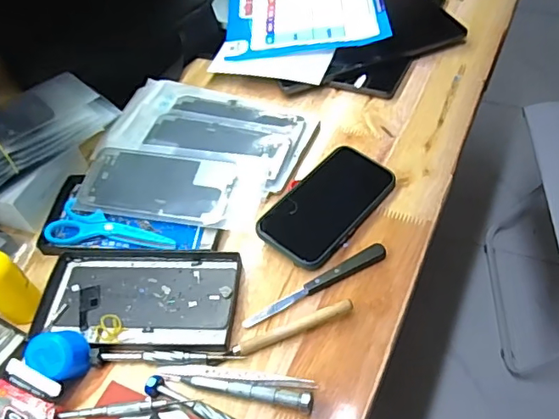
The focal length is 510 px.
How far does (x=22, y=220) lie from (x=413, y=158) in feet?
1.328

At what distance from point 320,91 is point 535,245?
35.05 inches

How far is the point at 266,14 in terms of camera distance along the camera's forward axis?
0.733m

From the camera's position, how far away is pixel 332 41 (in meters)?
0.678

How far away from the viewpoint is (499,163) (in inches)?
57.77

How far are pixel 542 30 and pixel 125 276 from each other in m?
1.810

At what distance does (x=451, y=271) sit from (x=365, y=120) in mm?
745

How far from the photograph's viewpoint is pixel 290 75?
0.645 metres

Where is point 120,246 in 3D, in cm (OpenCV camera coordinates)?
(-15.4, 3.9, 51.6)

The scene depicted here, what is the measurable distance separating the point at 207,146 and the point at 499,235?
0.994 metres

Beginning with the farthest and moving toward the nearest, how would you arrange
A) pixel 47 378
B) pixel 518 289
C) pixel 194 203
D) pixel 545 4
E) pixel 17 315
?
1. pixel 545 4
2. pixel 518 289
3. pixel 194 203
4. pixel 17 315
5. pixel 47 378

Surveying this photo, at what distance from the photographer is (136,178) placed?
0.552 meters

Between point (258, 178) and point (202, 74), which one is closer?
point (258, 178)

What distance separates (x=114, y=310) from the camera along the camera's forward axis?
0.467 metres

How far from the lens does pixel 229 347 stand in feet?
1.409

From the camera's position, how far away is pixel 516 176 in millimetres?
1409

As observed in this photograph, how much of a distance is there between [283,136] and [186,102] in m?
0.131

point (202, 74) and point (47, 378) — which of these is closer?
point (47, 378)

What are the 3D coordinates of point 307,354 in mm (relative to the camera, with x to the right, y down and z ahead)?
(25, 124, 423)

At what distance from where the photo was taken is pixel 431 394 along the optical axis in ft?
3.515

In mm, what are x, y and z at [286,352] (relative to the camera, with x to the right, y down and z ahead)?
(7, 123, 427)

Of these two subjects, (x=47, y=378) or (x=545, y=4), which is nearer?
(x=47, y=378)

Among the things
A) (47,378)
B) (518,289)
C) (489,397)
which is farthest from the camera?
(518,289)
